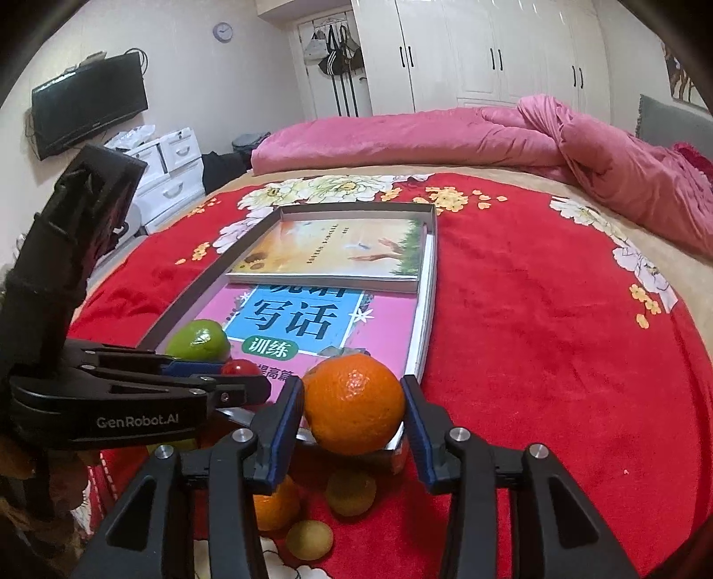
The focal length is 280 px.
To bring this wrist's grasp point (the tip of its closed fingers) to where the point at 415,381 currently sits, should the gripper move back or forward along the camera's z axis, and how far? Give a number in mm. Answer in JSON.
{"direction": "back", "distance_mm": 18}

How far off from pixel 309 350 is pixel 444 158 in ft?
2.020

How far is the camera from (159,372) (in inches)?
5.32

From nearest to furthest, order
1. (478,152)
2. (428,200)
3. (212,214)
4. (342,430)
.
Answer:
1. (342,430)
2. (428,200)
3. (212,214)
4. (478,152)

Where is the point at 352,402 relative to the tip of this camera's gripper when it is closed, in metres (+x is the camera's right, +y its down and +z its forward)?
(-0.002, -0.002, -0.029)

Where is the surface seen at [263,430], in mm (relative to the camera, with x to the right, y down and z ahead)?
(-29, 39, 79)

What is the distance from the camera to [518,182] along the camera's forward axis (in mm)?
456

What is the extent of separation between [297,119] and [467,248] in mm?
3333

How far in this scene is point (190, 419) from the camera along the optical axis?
80mm

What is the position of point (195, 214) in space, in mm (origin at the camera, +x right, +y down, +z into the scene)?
(-366, -225, 527)

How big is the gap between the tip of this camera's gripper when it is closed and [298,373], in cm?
6.8

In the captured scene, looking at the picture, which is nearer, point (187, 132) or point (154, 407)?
point (154, 407)

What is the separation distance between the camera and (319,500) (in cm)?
12.3

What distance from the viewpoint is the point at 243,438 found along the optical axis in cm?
7.3

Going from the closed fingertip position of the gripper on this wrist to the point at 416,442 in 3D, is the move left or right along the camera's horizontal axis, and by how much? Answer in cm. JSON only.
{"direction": "right", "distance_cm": 2.0}

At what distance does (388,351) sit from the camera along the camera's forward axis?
7.52 inches

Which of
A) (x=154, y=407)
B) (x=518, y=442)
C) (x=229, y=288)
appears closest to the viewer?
(x=154, y=407)

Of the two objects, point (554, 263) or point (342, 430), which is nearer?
point (342, 430)

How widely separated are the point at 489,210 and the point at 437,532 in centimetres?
36.1

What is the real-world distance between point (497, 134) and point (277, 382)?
0.731 meters

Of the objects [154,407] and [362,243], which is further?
[362,243]

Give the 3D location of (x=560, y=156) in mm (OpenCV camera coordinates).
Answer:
(527, -395, 461)

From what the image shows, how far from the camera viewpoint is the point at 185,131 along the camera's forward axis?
108.0 centimetres

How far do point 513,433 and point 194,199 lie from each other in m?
1.725

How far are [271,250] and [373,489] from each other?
27.9 centimetres

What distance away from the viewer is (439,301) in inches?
8.59

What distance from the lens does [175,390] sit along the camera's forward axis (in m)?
0.087
